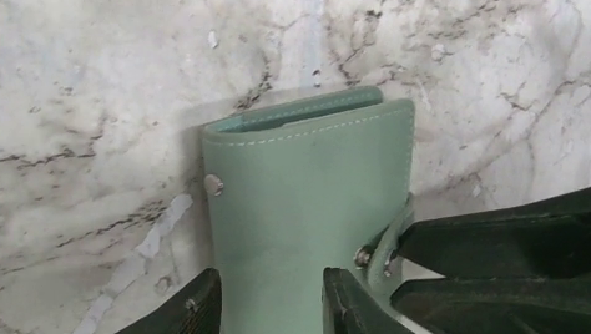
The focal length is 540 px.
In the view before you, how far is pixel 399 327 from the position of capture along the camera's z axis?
0.097m

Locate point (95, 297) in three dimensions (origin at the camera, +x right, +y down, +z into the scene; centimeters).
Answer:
(-5.7, 3.7, 15.2)

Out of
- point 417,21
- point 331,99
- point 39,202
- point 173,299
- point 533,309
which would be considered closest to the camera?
point 173,299

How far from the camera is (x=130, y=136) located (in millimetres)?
149

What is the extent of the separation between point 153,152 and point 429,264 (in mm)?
108

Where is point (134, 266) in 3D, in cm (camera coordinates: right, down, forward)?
(-4.7, 2.9, 15.7)

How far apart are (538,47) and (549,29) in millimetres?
11

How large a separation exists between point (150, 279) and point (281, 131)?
0.060 meters

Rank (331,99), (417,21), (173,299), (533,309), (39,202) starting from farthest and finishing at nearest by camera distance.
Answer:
(417,21)
(331,99)
(533,309)
(39,202)
(173,299)

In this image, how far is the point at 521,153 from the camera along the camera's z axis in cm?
27.0

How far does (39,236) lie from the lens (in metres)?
0.140

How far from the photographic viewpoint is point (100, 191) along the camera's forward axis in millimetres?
147

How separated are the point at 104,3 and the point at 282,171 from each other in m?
0.064

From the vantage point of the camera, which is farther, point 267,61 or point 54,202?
point 267,61

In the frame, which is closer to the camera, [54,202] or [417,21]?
[54,202]

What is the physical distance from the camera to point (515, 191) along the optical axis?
27.5 cm

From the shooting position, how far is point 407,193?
0.638ft

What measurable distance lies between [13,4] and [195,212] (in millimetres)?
73

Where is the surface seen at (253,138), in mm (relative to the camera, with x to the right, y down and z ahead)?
(-12, -8, 151)

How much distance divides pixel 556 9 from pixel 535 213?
125mm

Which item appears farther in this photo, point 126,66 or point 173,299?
point 126,66

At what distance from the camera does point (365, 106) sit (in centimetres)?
18.5

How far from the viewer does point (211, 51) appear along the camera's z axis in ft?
0.518
